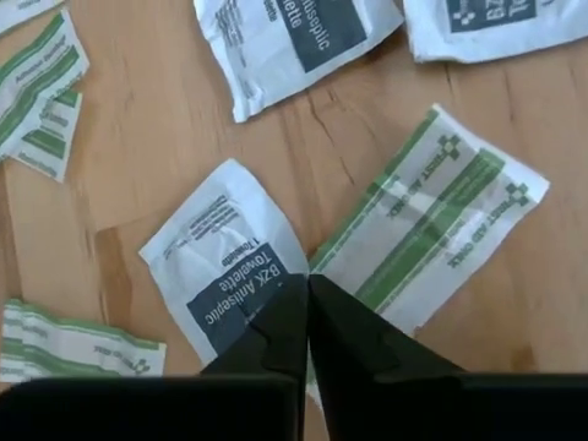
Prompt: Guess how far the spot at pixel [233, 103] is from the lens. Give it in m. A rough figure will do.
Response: approximately 0.13 m

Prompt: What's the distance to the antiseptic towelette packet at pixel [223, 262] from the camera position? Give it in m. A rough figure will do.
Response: approximately 0.12 m

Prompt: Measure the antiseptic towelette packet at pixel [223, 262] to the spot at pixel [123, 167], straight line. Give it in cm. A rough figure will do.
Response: approximately 5 cm

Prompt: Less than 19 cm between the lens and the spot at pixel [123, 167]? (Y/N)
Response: Y

